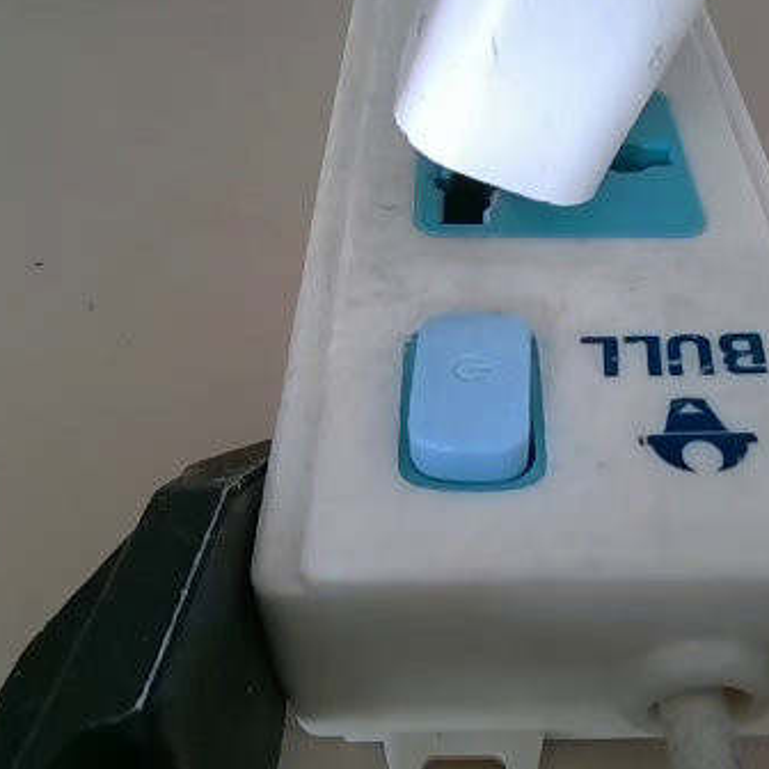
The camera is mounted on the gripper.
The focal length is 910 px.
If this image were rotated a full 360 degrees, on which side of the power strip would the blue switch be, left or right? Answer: left
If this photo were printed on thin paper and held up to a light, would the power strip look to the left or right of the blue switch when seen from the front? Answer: right
